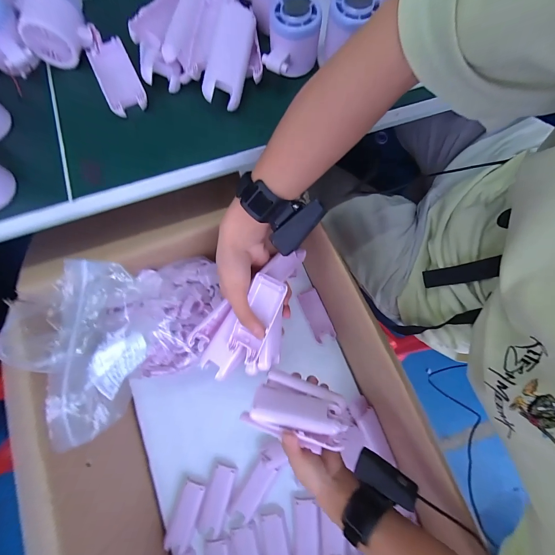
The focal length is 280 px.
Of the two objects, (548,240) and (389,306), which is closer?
(548,240)

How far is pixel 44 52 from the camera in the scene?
0.330 metres

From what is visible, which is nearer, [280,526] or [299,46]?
[299,46]

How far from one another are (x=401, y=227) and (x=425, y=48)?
0.292 m

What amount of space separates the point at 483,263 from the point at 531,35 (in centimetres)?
24.7

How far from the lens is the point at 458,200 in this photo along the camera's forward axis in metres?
0.394

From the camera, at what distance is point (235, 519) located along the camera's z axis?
0.462 m

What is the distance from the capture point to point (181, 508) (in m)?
0.469

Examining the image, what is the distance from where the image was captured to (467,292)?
369 mm

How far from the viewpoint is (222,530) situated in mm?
465

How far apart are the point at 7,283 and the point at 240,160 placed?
840mm

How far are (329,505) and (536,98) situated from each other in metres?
0.454

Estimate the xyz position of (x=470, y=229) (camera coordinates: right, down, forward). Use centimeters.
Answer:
(25.5, -6.4, 37.1)

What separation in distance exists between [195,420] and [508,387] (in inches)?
18.36

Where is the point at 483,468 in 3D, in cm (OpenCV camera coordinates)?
(54.2, 50.2, 73.9)

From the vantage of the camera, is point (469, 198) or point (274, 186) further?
point (469, 198)

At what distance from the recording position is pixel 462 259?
1.210 feet

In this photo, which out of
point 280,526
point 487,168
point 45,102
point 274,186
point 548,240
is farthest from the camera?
point 280,526

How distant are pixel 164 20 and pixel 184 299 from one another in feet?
1.123

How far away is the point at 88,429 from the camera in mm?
295

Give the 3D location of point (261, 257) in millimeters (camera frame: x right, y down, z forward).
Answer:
(-20, -25, 356)

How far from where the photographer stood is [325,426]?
32.0 cm

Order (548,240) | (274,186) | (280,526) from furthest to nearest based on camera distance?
(280,526)
(274,186)
(548,240)
